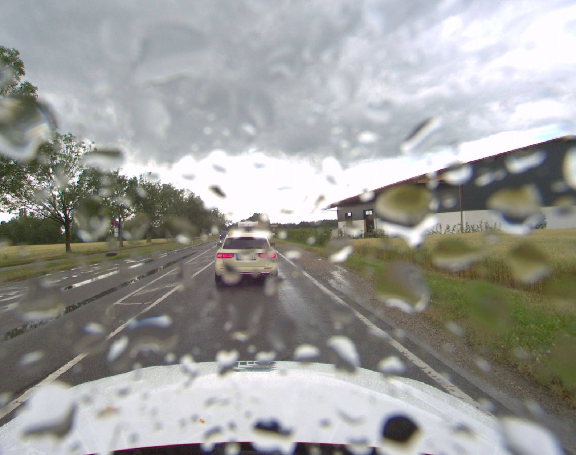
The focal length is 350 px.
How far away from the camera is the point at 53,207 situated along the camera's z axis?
28195 mm

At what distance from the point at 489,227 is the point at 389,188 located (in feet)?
65.0

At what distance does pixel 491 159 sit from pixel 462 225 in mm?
7696

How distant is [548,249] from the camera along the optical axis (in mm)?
12173

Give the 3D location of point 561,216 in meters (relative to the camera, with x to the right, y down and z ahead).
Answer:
(29.41, -1.21, 42.92)

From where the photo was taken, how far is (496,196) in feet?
138

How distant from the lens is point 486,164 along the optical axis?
138ft

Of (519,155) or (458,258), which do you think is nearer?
(458,258)

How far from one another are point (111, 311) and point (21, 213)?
28.7 metres

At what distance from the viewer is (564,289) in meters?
8.98

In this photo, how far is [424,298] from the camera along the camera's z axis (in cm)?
721

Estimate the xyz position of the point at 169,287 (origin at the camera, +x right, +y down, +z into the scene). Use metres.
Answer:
(-3.24, 1.61, 9.14)

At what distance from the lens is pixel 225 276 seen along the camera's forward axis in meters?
9.26

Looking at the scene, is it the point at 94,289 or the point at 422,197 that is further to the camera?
the point at 422,197

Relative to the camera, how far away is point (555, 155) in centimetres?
4298

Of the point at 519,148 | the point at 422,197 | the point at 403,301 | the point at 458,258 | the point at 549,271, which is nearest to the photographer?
the point at 403,301

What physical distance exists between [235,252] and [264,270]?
93 cm

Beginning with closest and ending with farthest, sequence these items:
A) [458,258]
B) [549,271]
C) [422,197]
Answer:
[549,271]
[458,258]
[422,197]

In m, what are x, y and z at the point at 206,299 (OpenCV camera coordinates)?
(-1.85, 1.58, 7.64)

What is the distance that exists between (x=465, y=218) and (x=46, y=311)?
4299cm

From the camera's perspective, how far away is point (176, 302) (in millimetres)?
7243

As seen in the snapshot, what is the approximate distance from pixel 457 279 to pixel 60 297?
447 inches

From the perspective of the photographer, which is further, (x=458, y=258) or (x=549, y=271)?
(x=458, y=258)
